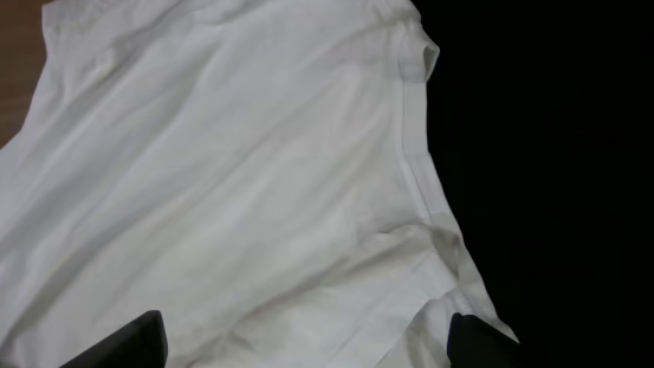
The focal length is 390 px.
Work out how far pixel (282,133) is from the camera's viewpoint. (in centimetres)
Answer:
about 27.4cm
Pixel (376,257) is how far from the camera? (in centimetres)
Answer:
about 25.5cm
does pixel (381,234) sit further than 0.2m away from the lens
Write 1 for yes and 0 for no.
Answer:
1
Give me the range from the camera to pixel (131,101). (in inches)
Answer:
about 12.0in
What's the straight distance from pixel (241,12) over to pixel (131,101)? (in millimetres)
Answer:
about 114mm
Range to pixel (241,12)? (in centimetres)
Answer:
about 28.5cm
